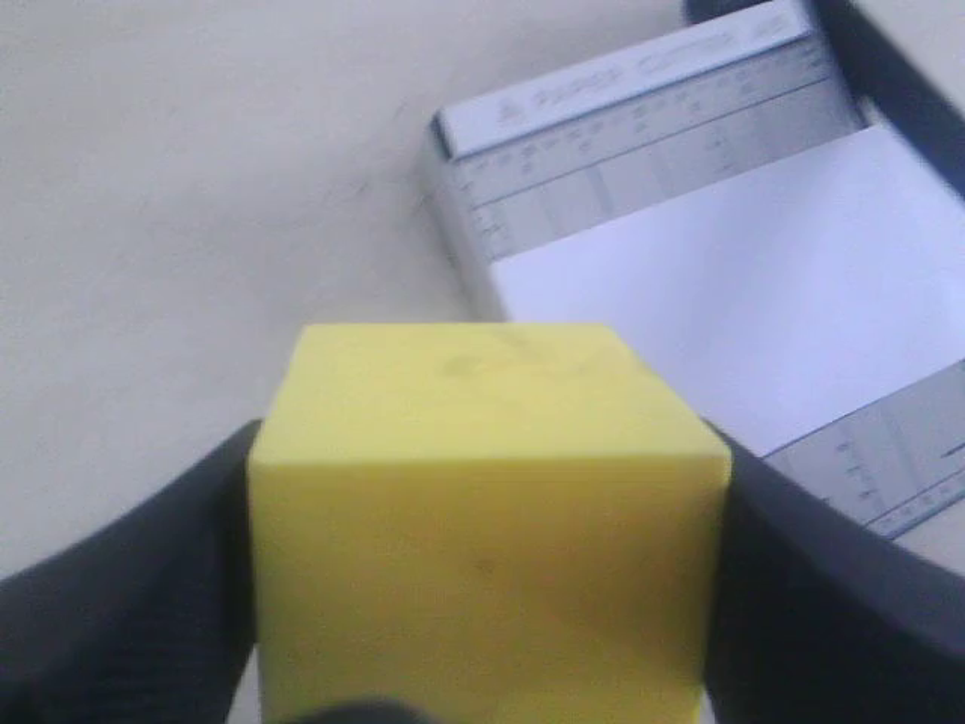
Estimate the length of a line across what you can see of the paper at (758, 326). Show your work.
Actual size ≈ 10.4 cm
Edges: (709, 187), (798, 436)
Apparent size = √((798 − 709)² + (436 − 187)²) = 264 px
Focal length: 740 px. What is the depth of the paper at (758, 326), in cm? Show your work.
Distance from the camera = focal length × actual size / apparent size = 740 × 10.4 / 264 = 29.2 cm
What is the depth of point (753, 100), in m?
0.311
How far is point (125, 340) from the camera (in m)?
0.275
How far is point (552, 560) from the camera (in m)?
0.095
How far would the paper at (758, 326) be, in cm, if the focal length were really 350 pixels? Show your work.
Distance from the camera = focal length × actual size / apparent size = 350 × 10.4 / 264 = 13.8 cm
